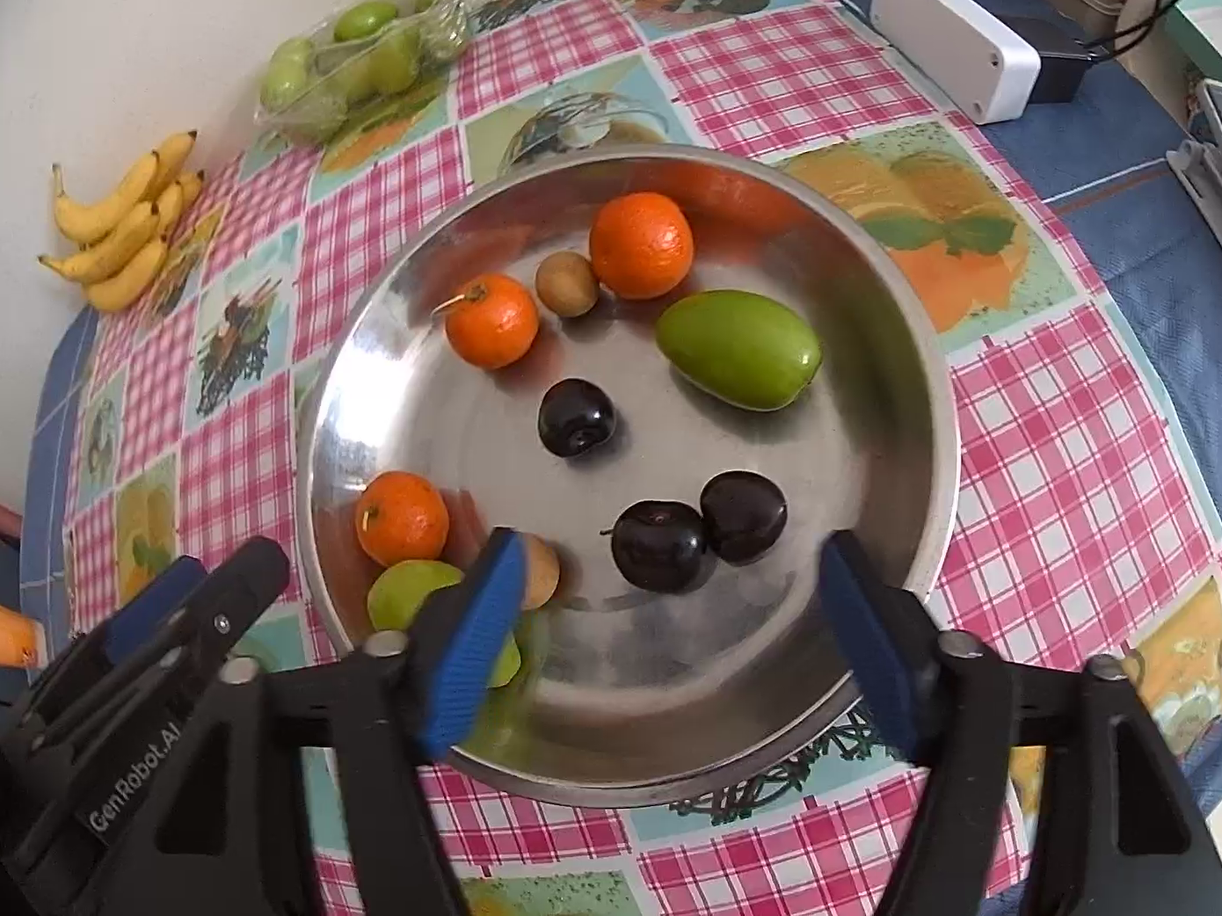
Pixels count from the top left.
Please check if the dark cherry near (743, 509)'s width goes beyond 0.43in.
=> Yes.
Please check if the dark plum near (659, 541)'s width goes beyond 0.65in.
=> Yes.
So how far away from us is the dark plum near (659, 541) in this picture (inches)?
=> 5.9in.
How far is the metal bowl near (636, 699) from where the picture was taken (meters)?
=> 0.155m.
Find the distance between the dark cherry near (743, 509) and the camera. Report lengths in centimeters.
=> 15.5cm.
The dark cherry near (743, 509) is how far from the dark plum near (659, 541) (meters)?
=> 0.026m.
